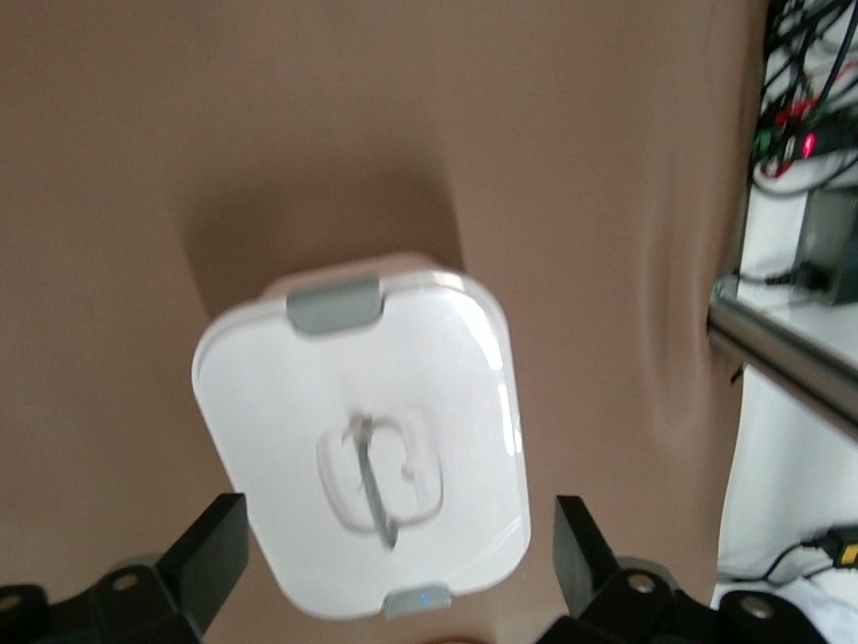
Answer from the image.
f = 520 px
[request] How deep is the box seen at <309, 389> relative to the fingertips, in the gripper's pointing direction?
[reply] Approx. 21.6cm.
[request] Horizontal alignment with the box requires moving which way, left or right?
[reply] Left.
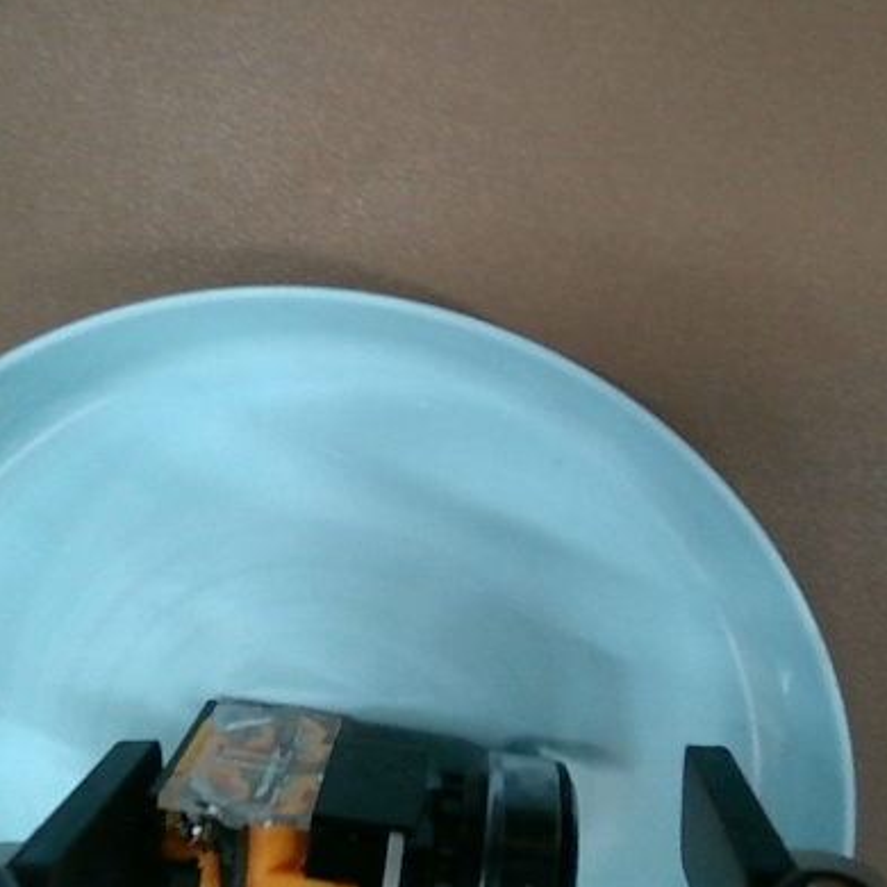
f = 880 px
[request] Horizontal alignment with the plate seen at <314, 474> requires moving which way, left or right?
[reply] Left.
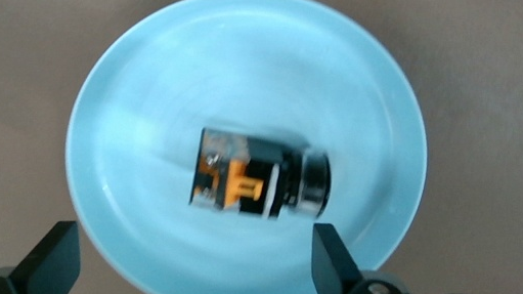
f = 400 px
[request] Horizontal alignment with the orange switch seen at <260, 182> requires moving which way, left or right?
[reply] Right.
